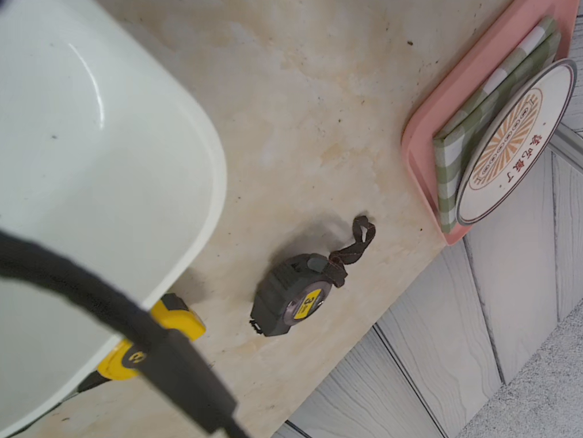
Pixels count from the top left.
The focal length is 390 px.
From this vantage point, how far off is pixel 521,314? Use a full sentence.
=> The distance between the lens and pixel 521,314 is 52.0 cm.
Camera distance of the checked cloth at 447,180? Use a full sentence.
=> Measured from the camera, the checked cloth at 447,180 is 36.8 cm away.
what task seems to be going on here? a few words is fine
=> maybe sorting or tidying items, but it's not clear
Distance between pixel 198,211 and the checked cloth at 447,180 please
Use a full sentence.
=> The segment joining pixel 198,211 and the checked cloth at 447,180 has a length of 27.7 cm.
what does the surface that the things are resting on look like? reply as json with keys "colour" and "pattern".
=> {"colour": "beige", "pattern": "marbled"}
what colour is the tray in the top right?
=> the tray is pink.
